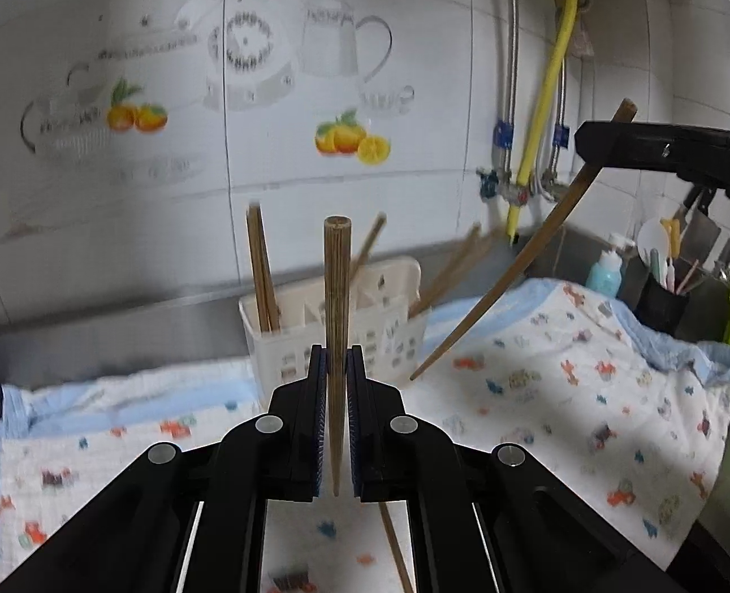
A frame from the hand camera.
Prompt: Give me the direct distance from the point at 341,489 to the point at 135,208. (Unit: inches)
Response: 13.9in

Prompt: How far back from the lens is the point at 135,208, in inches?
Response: 11.9in

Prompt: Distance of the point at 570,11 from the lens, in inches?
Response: 12.2in

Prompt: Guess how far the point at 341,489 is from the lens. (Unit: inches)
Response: 11.7in

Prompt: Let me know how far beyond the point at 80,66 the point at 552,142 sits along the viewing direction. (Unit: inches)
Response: 12.2in

